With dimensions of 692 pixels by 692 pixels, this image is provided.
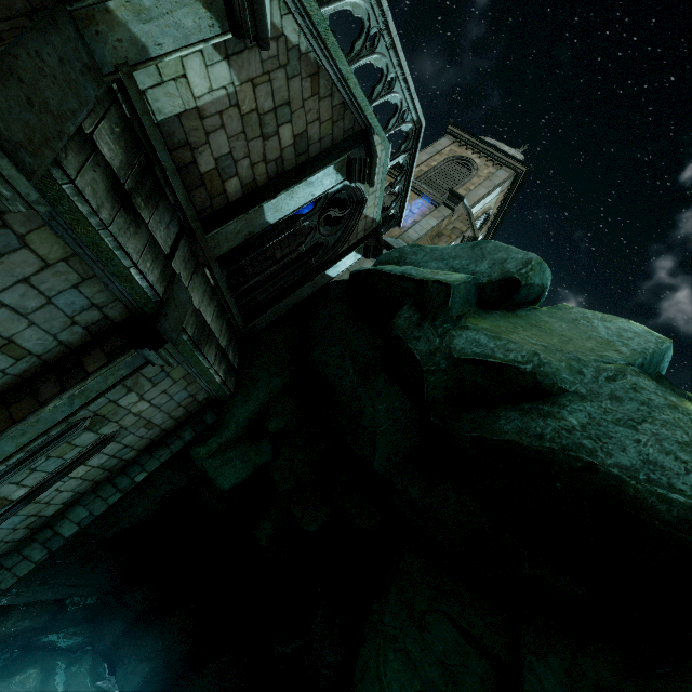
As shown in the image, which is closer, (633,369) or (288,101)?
(633,369)

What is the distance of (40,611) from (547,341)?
18.1 m

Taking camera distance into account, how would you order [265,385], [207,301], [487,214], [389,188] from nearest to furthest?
1. [207,301]
2. [265,385]
3. [389,188]
4. [487,214]

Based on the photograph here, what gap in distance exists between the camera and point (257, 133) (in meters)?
6.03

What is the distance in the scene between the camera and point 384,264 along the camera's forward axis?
9.20 meters

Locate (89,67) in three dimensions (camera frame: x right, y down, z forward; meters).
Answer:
(-2.65, -2.87, 3.57)

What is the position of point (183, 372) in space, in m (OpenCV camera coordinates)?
(-3.44, 0.56, 7.31)

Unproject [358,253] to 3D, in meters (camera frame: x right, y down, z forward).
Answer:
(0.38, -2.86, 10.69)

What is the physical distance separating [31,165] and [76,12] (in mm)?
1660

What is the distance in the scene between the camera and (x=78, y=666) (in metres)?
12.6

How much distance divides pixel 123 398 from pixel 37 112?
484 centimetres

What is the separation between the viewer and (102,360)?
500 centimetres

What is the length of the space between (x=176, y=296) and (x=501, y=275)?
232 inches

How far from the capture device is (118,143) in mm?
4074

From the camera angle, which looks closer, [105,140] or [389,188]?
[105,140]

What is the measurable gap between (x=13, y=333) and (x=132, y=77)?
133 inches

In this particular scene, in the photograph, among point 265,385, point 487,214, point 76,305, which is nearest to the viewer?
point 76,305

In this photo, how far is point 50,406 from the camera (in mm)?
4711

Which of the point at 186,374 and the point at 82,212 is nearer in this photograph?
the point at 82,212

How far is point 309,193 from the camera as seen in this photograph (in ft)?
24.0

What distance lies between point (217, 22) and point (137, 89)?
1.28 metres

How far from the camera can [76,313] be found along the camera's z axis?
4.72 meters

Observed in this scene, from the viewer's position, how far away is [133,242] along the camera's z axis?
4531 mm
